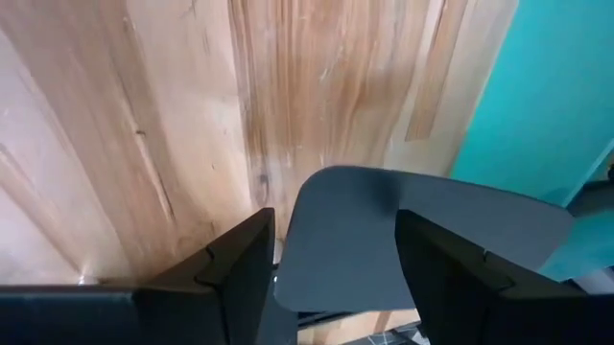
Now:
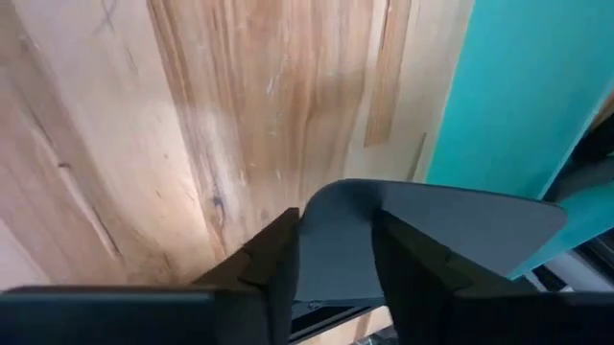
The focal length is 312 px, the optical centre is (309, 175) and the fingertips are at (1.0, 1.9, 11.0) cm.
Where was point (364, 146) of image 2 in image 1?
[405, 139]
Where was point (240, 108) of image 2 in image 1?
[294, 93]
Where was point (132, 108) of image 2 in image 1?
[201, 86]
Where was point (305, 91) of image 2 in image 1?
[355, 82]
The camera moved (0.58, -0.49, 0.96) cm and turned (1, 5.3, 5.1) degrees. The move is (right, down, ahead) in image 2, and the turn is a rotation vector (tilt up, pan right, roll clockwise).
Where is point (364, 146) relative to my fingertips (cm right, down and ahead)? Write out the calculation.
In image 1: (405, 139)
Lens distortion: small
Without the rotation = (405, 139) rotated by (-1, -5.3, -5.1) degrees = (371, 138)
Shift in y = 138 - 146 = -8 px, too small to triangulate
Estimated depth ≈ 16.7 cm
Right of the camera = (x - centre x) × depth / focal length = (364 - 309) × 16.7 / 312 = 2.9 cm
Down from the camera = (y - centre y) × depth / focal length = (146 - 175) × 16.7 / 312 = -1.6 cm
Offset = (right, down, depth) - fingertips = (2.9, -1.6, 16.7) - (1.0, 1.9, 11.0) = (1.9, -3.5, 5.7) cm
Would closing now pinch that exact spot? no
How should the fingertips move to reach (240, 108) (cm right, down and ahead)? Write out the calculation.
In image 1: (294, 93)
Lens distortion: small
Without the rotation = (294, 93) rotated by (-1, -5.3, -5.1) degrees = (258, 101)
Shift in x = 258 - 240 = 18 px
Pixels from centre = 258 - 309 = -51 px
Depth = (focal length × move right - pixels from centre × move ahead) / shift = (312 × 0.58 - (-51) × 0.96) / 18 = (180.96 - (-48.96)) / 18 = 229.92 / 18 = 12.8 cm
Right of the camera = (x - centre x) × depth / focal length = (240 - 309) × 12.8 / 312 = -2.8 cm
Down from the camera = (y - centre y) × depth / focal length = (108 - 175) × 12.8 / 312 = -2.7 cm
Offset = (right, down, depth) - fingertips = (-2.8, -2.7, 12.8) - (1.0, 1.9, 11.0) = (-3.8, -4.6, 1.8) cm
Would closing now pinch that exact spot? no
